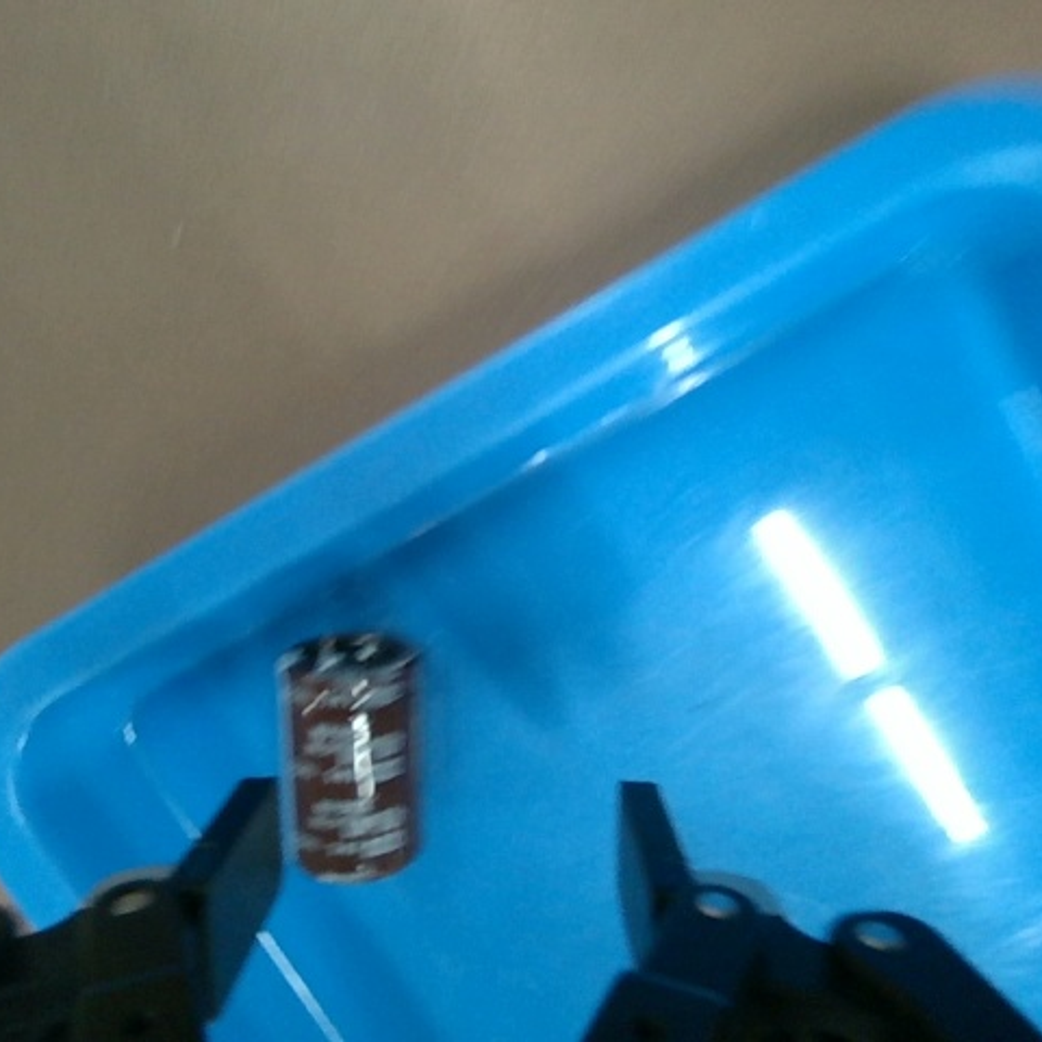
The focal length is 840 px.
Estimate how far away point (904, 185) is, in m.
0.139
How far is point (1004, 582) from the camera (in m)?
0.179
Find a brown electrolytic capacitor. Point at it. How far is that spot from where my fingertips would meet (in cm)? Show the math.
Where the fingertips would meet: at (446, 848), depth ≈ 16.4 cm
Brown electrolytic capacitor: at (354, 758), depth ≈ 16.0 cm
Forward = object depth - fingertip depth = 16.0 - 16.4 = -0.4 cm
Right of the fingertips ≈ -1.7 cm
Down from the fingertips ≈ -1.9 cm
Total distance = √(forward² + right² + down²) = √((-0.4)² + (-1.7)² + (-1.9)²) = 2.6 cm
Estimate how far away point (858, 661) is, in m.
0.184
